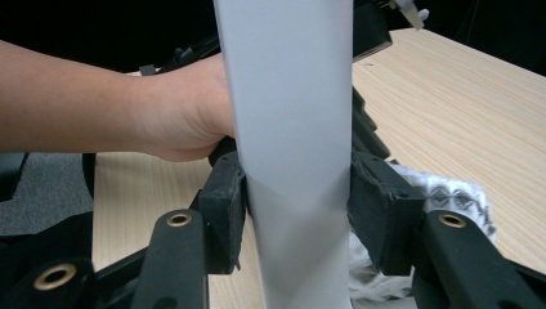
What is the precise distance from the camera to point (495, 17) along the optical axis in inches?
51.02

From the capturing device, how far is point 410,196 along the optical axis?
0.220 feet

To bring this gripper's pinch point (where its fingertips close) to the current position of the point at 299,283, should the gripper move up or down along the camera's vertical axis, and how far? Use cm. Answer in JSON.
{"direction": "down", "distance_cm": 3.7}

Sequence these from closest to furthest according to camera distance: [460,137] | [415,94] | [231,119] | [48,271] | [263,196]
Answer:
[48,271] → [263,196] → [231,119] → [460,137] → [415,94]

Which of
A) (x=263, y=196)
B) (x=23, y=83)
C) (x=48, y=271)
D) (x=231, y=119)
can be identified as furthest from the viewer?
(x=23, y=83)

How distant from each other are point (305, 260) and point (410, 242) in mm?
35

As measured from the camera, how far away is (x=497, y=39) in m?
1.34

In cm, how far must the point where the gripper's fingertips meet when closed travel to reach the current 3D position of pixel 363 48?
7.3

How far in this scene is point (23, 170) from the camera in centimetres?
112.3

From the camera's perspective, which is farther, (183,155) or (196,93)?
(183,155)

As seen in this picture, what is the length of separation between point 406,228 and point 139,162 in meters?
0.25

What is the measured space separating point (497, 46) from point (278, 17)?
1.77m

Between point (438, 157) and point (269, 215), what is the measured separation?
0.822 feet

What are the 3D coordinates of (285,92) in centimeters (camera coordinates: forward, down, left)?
(7.2, -1.6, -0.3)

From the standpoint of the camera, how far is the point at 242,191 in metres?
0.08

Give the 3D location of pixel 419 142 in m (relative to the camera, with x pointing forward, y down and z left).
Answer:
(0.291, -0.013, -0.153)

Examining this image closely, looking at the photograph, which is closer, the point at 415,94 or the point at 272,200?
the point at 272,200

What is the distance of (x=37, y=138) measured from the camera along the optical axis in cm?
18.2

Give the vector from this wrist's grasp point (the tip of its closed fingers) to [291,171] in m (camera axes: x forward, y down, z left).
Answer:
(-0.032, -0.002, 0.003)

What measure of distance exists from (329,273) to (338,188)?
3.2 centimetres

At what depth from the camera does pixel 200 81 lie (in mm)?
158

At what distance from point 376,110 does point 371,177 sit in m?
0.28

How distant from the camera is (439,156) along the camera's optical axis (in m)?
0.28

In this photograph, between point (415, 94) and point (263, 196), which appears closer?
point (263, 196)

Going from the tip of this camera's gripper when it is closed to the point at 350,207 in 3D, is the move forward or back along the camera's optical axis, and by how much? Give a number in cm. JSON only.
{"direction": "back", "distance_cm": 2.5}

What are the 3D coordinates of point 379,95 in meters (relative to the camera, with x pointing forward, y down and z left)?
(0.360, -0.075, -0.138)

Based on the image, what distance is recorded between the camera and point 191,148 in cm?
18.2
